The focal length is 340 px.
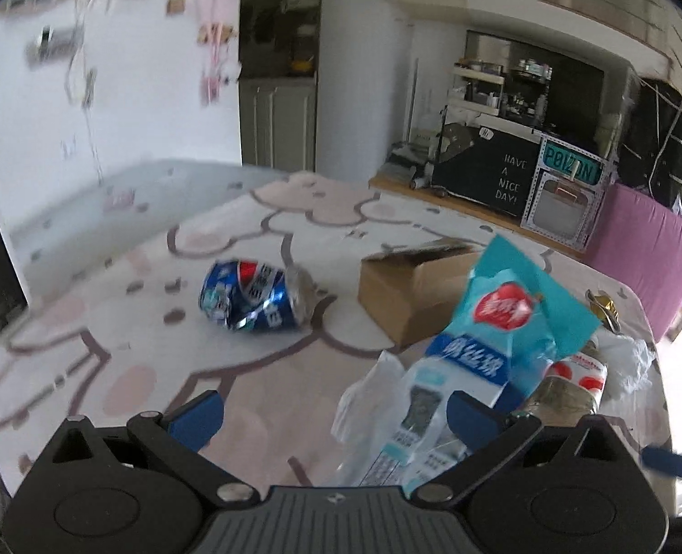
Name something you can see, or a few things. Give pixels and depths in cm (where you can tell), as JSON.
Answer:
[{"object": "purple block", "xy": [644, 238]}, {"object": "small open cardboard box", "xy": [412, 292], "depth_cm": 30.3}, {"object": "crushed blue soda can", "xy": [254, 297], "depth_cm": 31.6}, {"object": "clear plastic bottle", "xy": [566, 392]}, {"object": "small gold wrapper", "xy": [603, 306], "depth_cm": 36.9}, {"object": "white bag", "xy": [630, 360]}]

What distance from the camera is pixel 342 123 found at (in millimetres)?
2152

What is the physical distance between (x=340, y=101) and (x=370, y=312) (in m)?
2.115

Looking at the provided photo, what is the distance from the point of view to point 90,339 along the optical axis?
29.2cm

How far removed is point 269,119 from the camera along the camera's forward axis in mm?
2422

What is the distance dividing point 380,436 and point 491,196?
2072mm

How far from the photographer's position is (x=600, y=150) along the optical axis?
144.2 centimetres

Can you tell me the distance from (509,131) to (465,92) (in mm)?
357

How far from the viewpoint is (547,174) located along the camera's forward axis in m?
1.614

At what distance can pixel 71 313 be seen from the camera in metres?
0.318

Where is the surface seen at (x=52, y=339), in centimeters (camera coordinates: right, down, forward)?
(-33.5, 6.1, 28.3)

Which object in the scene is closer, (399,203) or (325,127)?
(399,203)

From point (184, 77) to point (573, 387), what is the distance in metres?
1.234

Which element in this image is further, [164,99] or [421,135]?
[421,135]

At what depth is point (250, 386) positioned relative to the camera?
0.270m

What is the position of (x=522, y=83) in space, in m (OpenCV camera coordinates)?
(1.085, -1.204, 1.589)

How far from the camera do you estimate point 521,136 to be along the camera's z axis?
166.6 cm

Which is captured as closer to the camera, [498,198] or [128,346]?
[128,346]
